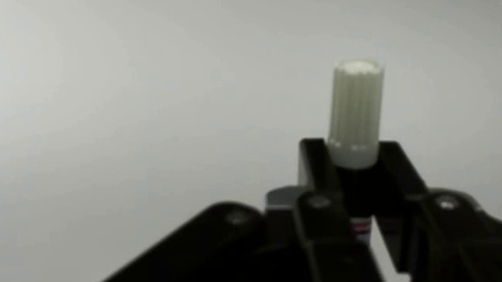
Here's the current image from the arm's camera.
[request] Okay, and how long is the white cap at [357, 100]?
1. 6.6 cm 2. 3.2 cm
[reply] 2
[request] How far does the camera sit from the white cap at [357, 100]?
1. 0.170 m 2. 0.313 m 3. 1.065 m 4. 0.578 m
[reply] 1
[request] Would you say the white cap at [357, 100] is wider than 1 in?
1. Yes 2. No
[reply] 2
